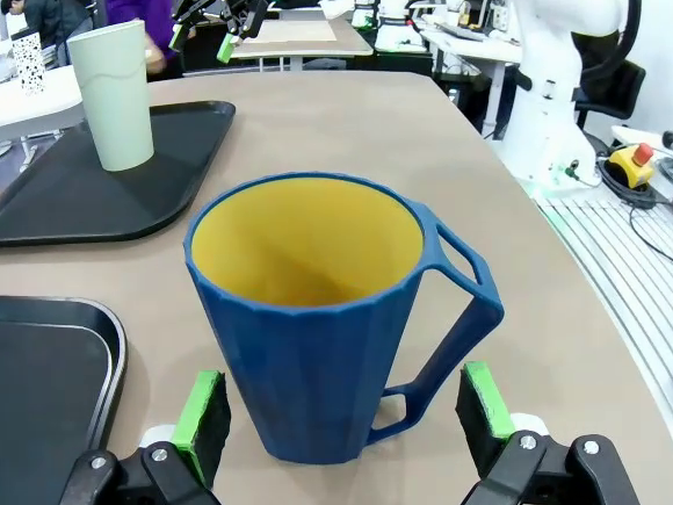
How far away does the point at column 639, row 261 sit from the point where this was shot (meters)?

approximately 0.546m

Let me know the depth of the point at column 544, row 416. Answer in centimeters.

approximately 19.9cm

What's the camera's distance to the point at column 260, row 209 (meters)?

approximately 0.161m

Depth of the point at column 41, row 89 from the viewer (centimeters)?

approximately 84.5cm

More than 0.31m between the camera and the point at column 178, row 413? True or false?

false

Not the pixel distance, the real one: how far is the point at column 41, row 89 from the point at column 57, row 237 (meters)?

approximately 0.852m

